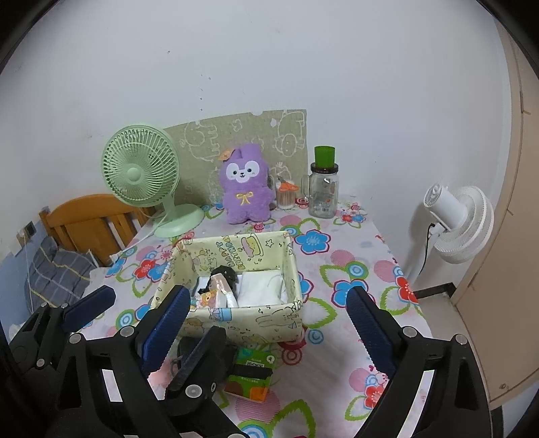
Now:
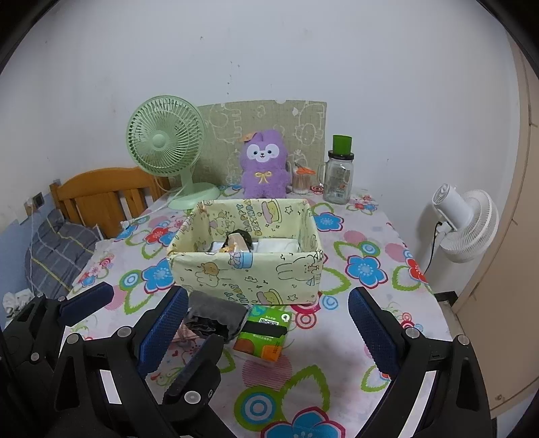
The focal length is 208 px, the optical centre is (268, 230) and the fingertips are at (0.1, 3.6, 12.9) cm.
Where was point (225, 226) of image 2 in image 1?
[208, 263]
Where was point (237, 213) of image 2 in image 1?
[217, 251]
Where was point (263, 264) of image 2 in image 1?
[243, 318]
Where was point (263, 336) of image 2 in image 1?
[250, 379]
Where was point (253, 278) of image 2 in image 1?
[235, 327]
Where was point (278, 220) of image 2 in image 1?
[259, 253]
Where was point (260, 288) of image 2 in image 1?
[244, 334]
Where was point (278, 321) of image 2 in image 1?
[264, 363]
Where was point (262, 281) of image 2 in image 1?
[244, 329]
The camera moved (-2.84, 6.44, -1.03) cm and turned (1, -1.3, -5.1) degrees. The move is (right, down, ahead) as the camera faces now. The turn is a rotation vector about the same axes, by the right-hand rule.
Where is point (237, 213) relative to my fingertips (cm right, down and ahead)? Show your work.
Same point in image 1: (217, 251)
Lens distortion: small
Without the rotation = (217, 251) rotated by (-1, 1.3, 5.1) degrees = (220, 250)
Disparity in y = 250 − 213 = 37 px
Pixels from centre = 250 − 230 = 20 px
Depth = (focal length × move down − pixels from centre × move ahead) ÷ disparity = (208 × 6.44 − 20 × (-1.03)) ÷ 37 = (1339.52 − (-20.6)) ÷ 37 = 1360.12 ÷ 37 = 36.8 cm
Right of the camera = (x − centre x) × depth ÷ focal length = (237 − 268) × 36.8 ÷ 208 = -5.5 cm
Down from the camera = (y − centre y) × depth ÷ focal length = (213 − 230) × 36.8 ÷ 208 = -3.0 cm
Offset = (right, down, depth) − fingertips = (-5.5, -3.0, 36.8) − (0.1, 3.6, 12.9) = (-5.6, -6.6, 23.9) cm
Between the fingers? no
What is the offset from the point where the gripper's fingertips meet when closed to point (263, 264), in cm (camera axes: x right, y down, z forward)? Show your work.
Same point in image 1: (243, 318)
Lens distortion: too large to triangulate
Depth ≈ 23.5 cm
Right of the camera = (x − centre x) × depth ÷ focal length = (263 − 268) × 23.5 ÷ 208 = -0.6 cm
Down from the camera = (y − centre y) × depth ÷ focal length = (264 − 230) × 23.5 ÷ 208 = 3.8 cm
Offset = (right, down, depth) − fingertips = (-0.6, 3.8, 23.5) − (0.1, 3.6, 12.9) = (-0.7, 0.2, 10.6) cm
Between the fingers? no
